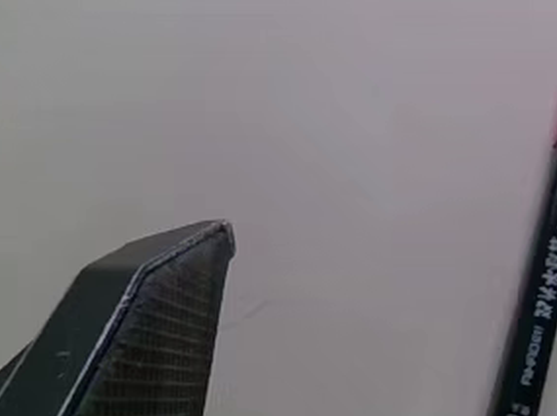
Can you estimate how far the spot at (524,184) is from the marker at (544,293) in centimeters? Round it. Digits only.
3

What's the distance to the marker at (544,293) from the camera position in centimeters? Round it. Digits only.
19

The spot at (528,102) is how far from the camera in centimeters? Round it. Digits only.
21

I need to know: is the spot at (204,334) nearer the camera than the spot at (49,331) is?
no

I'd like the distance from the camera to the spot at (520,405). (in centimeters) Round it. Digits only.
18

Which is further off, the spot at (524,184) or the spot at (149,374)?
spot at (524,184)

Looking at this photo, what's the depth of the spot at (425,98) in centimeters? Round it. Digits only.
21

